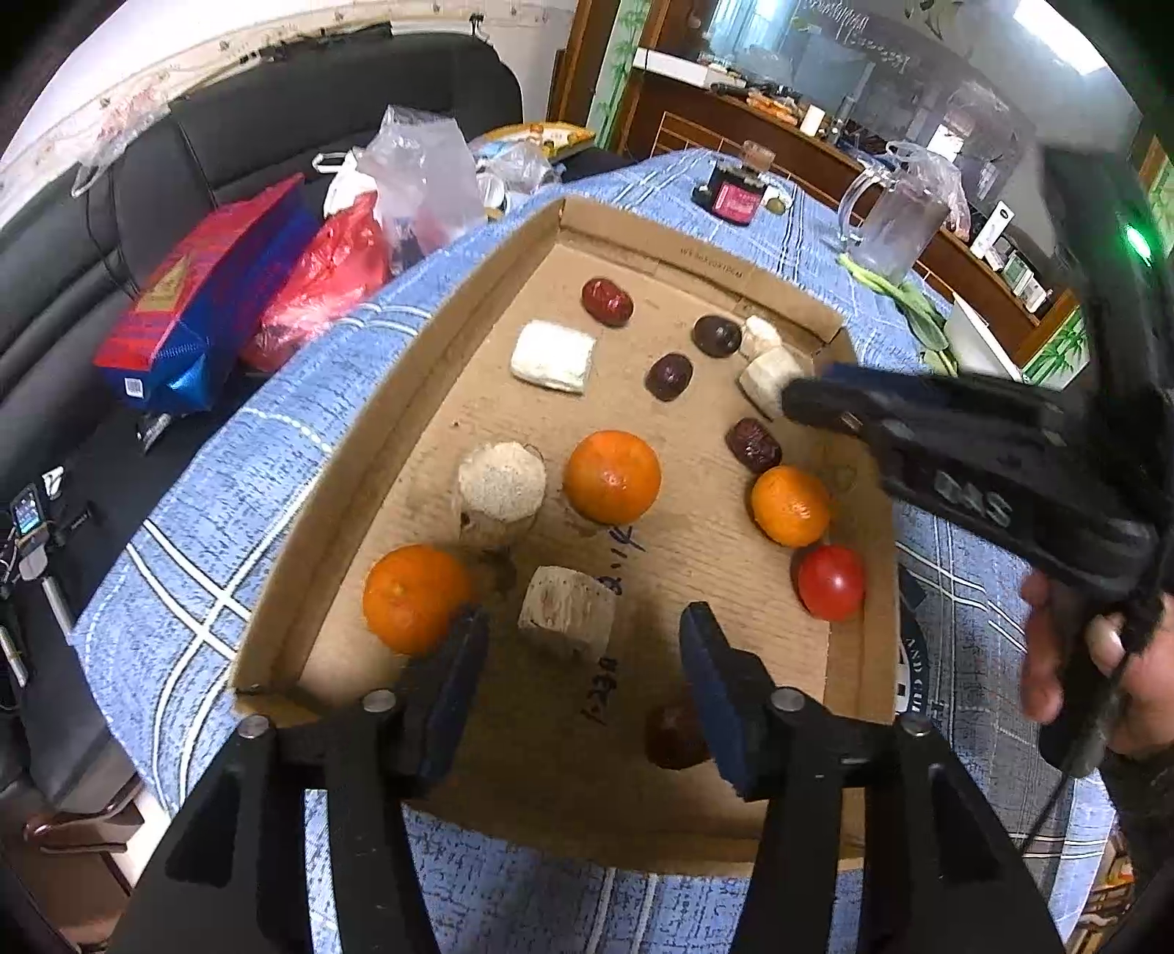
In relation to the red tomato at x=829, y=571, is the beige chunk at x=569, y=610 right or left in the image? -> left
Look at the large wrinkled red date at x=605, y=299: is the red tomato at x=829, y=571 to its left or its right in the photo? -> right
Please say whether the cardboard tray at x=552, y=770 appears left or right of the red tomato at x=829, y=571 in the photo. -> left
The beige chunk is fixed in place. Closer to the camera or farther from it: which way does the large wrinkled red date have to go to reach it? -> closer
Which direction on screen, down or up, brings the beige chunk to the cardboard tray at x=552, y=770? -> down
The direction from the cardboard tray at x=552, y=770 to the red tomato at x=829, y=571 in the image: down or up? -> up
